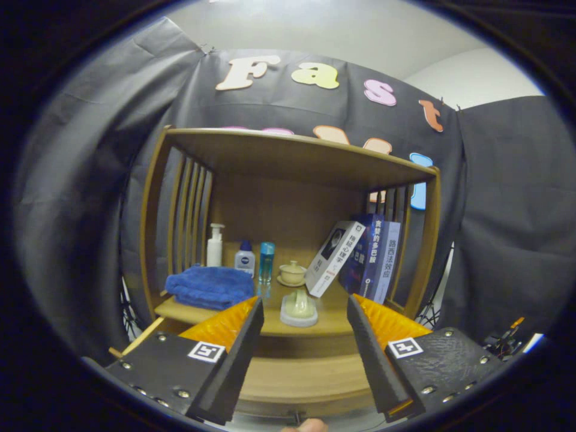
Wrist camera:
Operator: Measure the straight-line distance from point (217, 184) to the countertop near (181, 311). Round it.
Robot: Around 18 in.
Operator: Could you estimate how far the pale lidded dish near (291, 275) is from the camera? Round it.
Robot: Around 21 in.
Operator: Which has the larger distance to the camera, point (172, 136) or point (333, 242)?
Robot: Point (333, 242).
Operator: Judge whether the countertop near (181, 311) lies more than 6 in away from the camera. (yes/no)
Robot: Yes.
Operator: Based on this photo, what's the distance between point (453, 184) and point (296, 253)? Round it.
Robot: Around 37 in.
Operator: Is point (453, 184) more in the foreground than point (217, 184)? (yes/no)
Robot: No.
